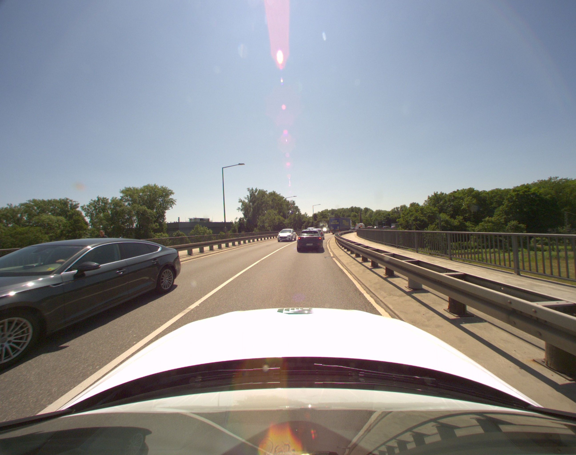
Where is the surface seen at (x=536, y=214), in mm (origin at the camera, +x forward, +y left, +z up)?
(73901, -83824, 4129)

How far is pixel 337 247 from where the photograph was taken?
15526 mm

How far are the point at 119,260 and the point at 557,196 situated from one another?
12293cm

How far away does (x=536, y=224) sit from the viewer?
245 ft

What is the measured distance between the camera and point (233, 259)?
10836mm

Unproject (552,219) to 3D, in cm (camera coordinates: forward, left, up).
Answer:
(7321, -8838, 216)

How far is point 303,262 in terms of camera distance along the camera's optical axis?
9357mm

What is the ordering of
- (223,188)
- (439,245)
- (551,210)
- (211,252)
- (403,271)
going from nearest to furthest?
(403,271)
(439,245)
(211,252)
(223,188)
(551,210)

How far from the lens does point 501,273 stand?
526 centimetres

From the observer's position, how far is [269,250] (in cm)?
1559

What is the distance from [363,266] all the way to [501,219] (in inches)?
3469

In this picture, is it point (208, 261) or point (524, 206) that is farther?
point (524, 206)

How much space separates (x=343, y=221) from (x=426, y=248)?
44479 millimetres

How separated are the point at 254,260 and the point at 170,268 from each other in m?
5.12

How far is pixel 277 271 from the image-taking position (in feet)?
24.8

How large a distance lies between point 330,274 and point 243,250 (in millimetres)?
9773

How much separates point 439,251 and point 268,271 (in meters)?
6.43

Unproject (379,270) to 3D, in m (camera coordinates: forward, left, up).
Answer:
(6.70, -2.71, -1.35)

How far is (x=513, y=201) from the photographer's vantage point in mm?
77537

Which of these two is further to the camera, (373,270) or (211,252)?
(211,252)

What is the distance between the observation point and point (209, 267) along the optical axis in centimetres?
857

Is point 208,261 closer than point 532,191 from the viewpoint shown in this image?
Yes

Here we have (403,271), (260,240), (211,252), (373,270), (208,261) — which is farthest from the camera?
(260,240)
